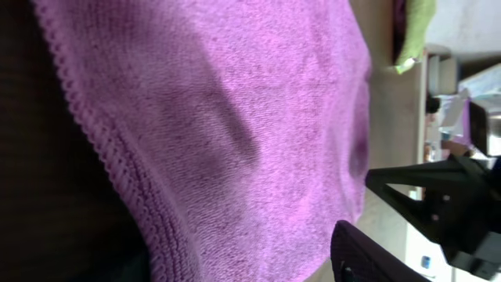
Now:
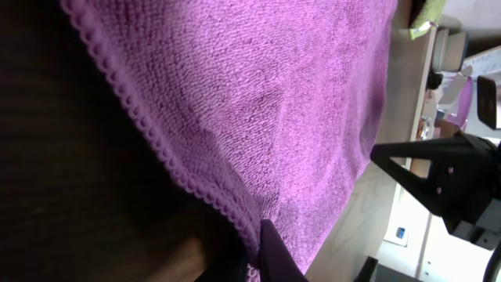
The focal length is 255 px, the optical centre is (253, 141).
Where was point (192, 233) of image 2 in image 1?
moved
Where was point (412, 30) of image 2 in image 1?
[397, 67]
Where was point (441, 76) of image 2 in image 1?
[438, 100]
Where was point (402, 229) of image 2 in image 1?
[427, 258]
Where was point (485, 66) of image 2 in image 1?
[483, 86]
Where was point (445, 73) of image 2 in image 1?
[443, 96]
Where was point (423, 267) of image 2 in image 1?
out of view
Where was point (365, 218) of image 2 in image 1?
hidden
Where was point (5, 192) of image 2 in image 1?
on the gripper
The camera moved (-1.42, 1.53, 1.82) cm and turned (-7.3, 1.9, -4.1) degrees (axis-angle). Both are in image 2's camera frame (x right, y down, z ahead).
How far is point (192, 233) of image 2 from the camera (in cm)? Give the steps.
In image 1: it moved, so can't triangulate
Depth ~ 9.6 cm
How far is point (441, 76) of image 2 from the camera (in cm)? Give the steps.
In image 1: (438, 100)
Lens distortion: small
With the camera's turn undone = (438, 100) rotated by (7.3, -1.9, 4.1) degrees = (433, 80)
Disparity in x = 433 - 441 = -8 px, too small to triangulate
Depth ~ 108.8 cm
